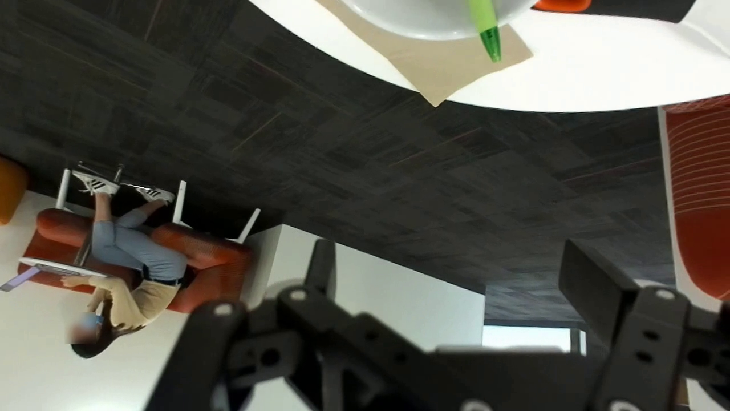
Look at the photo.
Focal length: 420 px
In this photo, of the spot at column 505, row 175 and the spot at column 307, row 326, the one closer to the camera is the spot at column 307, row 326.
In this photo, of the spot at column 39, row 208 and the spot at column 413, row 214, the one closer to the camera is the spot at column 413, row 214.
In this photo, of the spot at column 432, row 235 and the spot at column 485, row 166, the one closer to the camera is the spot at column 485, row 166.
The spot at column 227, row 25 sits 1.6 m from the camera.
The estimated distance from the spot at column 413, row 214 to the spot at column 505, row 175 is 1.0 m.
